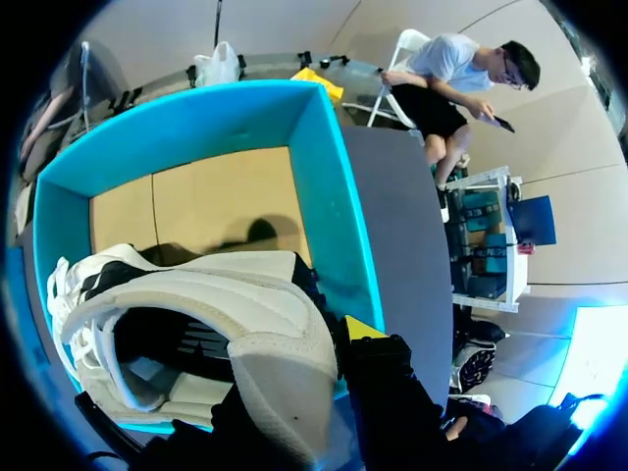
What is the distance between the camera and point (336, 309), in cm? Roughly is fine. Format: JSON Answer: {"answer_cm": 25}
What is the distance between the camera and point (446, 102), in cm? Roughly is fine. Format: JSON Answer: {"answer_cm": 70}
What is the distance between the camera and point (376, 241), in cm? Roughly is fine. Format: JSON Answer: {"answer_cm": 34}
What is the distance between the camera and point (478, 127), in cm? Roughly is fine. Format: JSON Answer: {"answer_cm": 131}
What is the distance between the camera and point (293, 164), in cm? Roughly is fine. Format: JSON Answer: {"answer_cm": 28}
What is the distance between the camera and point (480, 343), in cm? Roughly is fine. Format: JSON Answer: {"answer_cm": 92}
